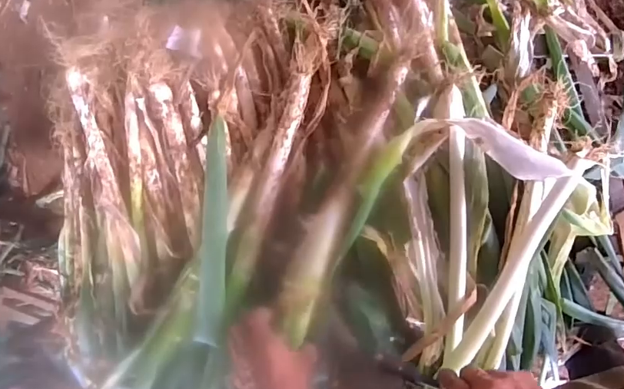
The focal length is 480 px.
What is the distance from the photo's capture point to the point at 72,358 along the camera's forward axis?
2.539 ft

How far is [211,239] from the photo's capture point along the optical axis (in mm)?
583

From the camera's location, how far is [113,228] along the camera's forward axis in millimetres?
603

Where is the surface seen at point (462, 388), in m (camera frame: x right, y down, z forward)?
(0.131, 0.172, 0.378)

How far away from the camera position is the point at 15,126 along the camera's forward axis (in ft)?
3.991

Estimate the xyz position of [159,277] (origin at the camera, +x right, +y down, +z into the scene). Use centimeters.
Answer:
(-20.8, 11.5, 61.8)

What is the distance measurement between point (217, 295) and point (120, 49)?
0.353m

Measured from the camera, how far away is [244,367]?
49.2 cm

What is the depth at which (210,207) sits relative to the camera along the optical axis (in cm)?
58.6

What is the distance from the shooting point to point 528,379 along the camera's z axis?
0.377m

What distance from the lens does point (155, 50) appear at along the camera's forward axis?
56.7 centimetres

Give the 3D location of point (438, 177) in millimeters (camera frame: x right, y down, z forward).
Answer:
(160, -21, 587)

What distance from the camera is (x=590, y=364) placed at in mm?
679
